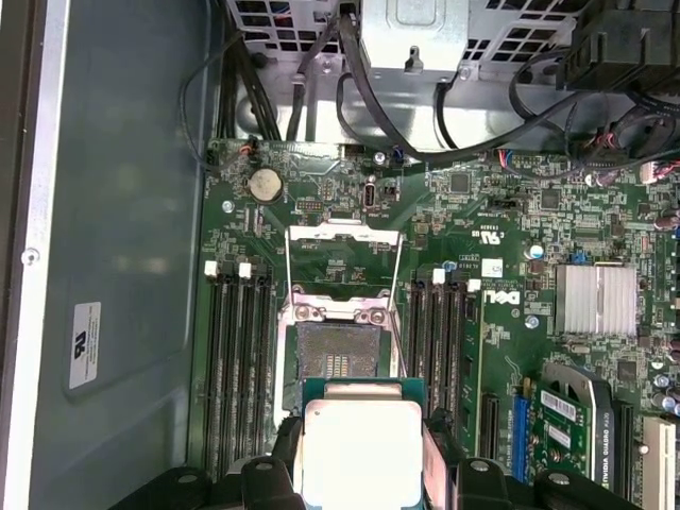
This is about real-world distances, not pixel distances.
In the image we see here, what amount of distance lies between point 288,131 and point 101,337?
0.178 m

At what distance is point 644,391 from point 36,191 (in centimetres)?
32.9

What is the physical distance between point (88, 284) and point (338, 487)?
4.64 inches

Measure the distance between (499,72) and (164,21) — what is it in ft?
0.701

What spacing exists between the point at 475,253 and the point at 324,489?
0.172m

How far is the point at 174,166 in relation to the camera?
0.228 metres

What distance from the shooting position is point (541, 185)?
0.880 ft

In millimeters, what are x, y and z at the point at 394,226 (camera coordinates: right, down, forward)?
(36, -22, 268)

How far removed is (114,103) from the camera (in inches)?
6.45

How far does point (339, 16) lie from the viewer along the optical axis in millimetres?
210

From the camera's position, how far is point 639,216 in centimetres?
26.7

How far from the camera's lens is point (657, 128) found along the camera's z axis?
0.260 meters

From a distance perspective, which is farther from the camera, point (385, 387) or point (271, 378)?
point (271, 378)

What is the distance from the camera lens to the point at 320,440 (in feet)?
0.493

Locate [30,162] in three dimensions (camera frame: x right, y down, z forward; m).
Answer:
(-0.087, -0.028, 0.117)

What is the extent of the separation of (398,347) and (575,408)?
0.319ft

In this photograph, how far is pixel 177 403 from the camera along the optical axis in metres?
0.253

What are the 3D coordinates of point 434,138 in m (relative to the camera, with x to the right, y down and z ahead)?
(0.064, -0.083, 0.284)

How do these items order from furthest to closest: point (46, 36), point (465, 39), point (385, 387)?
point (465, 39) > point (385, 387) > point (46, 36)

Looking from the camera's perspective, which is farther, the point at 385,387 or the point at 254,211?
the point at 254,211

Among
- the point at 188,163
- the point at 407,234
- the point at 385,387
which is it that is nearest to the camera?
the point at 385,387

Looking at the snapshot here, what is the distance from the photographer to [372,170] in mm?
270

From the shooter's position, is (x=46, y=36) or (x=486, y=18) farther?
(x=486, y=18)
